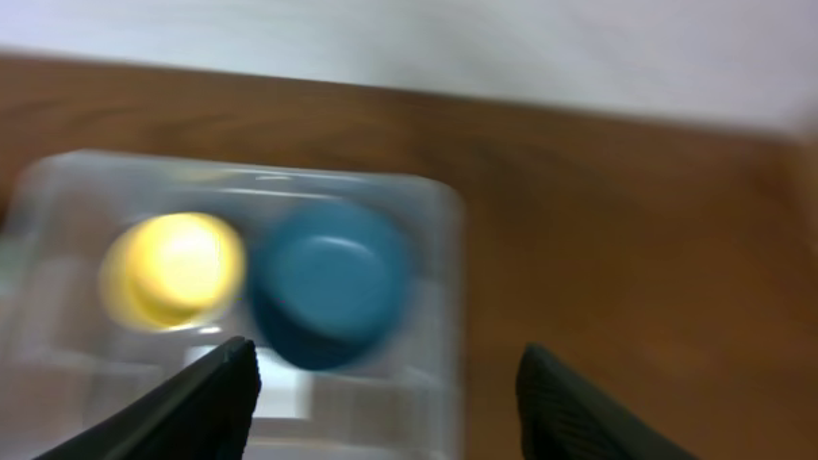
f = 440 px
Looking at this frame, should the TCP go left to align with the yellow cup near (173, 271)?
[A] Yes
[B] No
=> [A]
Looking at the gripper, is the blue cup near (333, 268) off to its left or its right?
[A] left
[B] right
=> [A]
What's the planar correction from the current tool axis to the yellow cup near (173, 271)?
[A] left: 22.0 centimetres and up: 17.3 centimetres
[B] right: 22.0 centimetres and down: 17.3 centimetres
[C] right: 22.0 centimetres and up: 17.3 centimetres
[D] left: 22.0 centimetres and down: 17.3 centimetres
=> [D]
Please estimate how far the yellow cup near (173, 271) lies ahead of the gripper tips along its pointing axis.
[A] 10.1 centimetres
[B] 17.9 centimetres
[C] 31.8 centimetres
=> [C]
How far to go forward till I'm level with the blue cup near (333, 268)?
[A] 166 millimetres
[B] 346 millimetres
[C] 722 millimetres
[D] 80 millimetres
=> [B]
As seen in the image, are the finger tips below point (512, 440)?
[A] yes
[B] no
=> [B]
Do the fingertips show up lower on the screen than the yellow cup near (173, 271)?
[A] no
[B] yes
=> [B]
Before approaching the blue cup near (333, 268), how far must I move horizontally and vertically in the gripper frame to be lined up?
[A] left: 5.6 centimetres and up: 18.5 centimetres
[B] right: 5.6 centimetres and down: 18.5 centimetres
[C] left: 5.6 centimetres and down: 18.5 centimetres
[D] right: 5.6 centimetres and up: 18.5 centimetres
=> [C]
